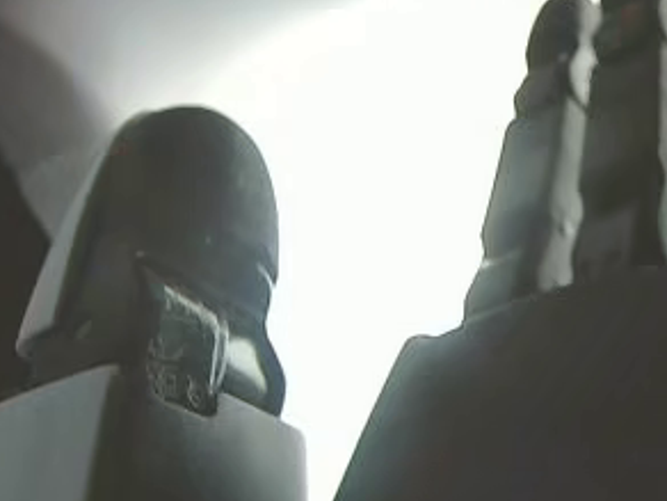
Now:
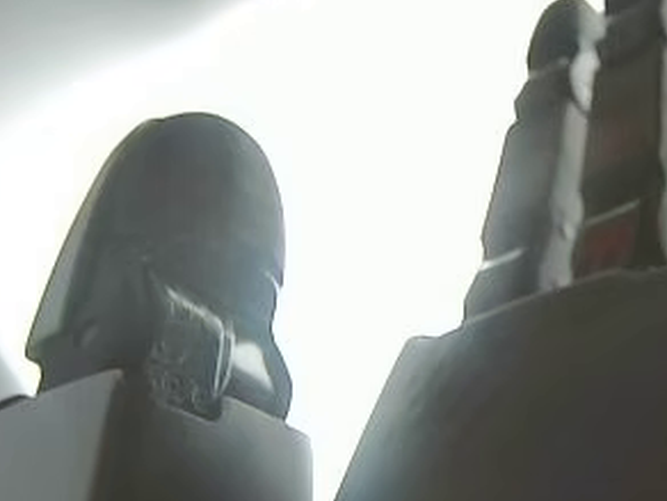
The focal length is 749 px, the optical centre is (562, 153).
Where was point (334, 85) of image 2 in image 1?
[513, 30]
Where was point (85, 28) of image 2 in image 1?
out of view
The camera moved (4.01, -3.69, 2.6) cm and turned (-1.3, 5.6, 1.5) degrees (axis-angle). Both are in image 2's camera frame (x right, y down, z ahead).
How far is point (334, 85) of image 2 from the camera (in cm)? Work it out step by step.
Match in image 1: (513, 30)
Lens distortion: small
With the camera's turn undone = (513, 30) rotated by (1.3, -5.6, -1.5) degrees = (435, 13)
Parallax in x = 435 − 334 = 101 px
Pixels from centre = 435 − 562 = -127 px
Depth = (focal length × move right − pixels from centre × move ahead) ÷ parallax = (749 × 4.01 − (-127) × 2.6) ÷ 101 = (3003.49 − (-330.2)) ÷ 101 = 3333.69 ÷ 101 = 33.0 cm
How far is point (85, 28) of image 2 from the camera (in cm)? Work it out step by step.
Match in image 1: out of view, so can't triangulate
Depth ≈ 33.3 cm
